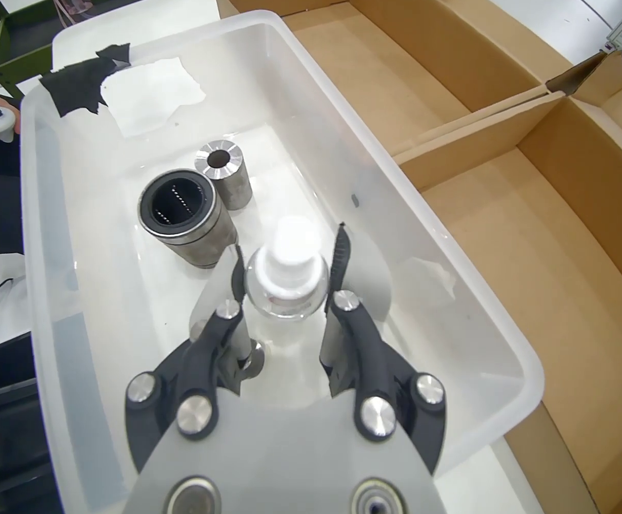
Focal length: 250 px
Of the spot at (402, 376) and the small steel sleeve seen at (224, 173), the one sitting further away is the small steel sleeve seen at (224, 173).
The camera is separated from the spot at (431, 111) by 27cm.
Of the spot at (342, 148) and the spot at (195, 385), the one sitting further away is the spot at (342, 148).
Measured from the camera, the spot at (536, 37) is 33cm away.
The depth of the spot at (106, 14) is 33cm.
